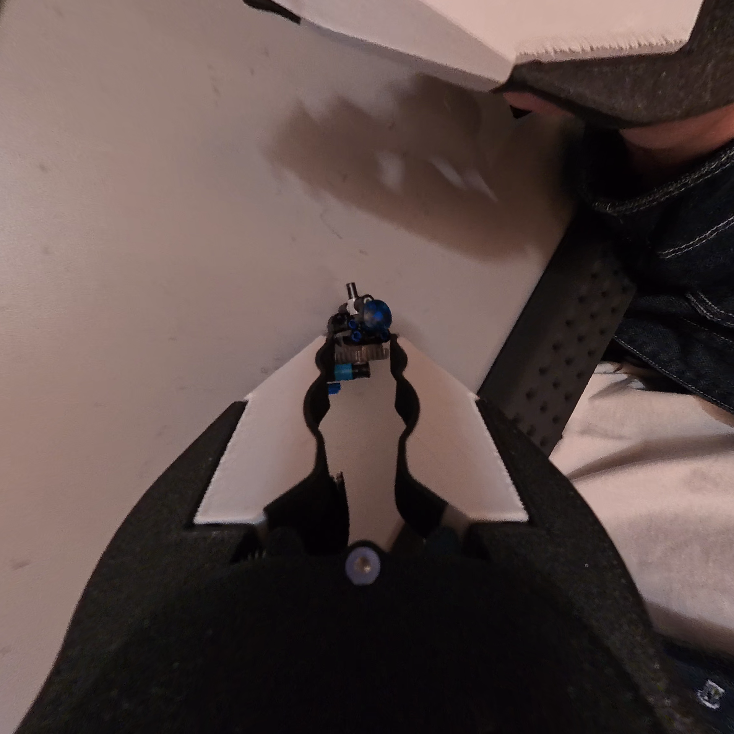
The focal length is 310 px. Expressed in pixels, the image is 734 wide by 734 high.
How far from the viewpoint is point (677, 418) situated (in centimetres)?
29.1

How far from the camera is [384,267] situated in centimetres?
18.1

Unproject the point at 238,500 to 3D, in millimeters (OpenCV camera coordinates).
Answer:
(-27, 29, 66)

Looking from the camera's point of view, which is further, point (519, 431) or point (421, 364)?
point (421, 364)

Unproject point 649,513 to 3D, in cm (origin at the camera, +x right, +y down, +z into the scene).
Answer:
(23.9, 12.4, 26.0)

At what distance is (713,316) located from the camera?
0.244 meters

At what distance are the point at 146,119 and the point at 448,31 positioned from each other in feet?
0.394

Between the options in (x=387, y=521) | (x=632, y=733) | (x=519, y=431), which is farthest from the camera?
(x=387, y=521)

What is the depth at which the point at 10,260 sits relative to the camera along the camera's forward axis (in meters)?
0.112

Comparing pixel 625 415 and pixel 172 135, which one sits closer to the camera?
pixel 172 135

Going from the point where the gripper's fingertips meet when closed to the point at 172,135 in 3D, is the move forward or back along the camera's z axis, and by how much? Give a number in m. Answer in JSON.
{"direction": "back", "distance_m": 0.027}

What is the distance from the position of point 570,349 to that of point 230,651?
0.274m

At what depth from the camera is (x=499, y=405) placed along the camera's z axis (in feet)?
0.738

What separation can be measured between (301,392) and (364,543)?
0.145 meters

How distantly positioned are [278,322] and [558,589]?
5.74 inches

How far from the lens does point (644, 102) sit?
0.076 metres

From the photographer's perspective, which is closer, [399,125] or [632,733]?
[632,733]

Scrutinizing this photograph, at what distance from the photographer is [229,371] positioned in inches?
6.03

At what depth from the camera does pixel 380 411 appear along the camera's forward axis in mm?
198

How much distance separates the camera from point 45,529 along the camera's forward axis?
13.2cm

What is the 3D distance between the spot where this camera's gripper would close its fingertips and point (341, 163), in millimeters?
92

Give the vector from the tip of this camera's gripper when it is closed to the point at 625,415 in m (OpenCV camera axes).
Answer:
(0.264, 0.064, 0.162)

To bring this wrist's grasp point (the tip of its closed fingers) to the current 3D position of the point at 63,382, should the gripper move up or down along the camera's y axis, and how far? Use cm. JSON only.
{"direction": "down", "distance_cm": 2.1}

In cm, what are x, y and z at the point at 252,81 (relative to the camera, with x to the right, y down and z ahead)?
(-5.0, -12.5, 13.5)

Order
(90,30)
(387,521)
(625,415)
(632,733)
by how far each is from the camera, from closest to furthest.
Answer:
1. (632,733)
2. (90,30)
3. (387,521)
4. (625,415)

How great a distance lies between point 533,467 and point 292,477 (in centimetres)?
5.7

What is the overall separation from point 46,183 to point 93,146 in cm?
2.1
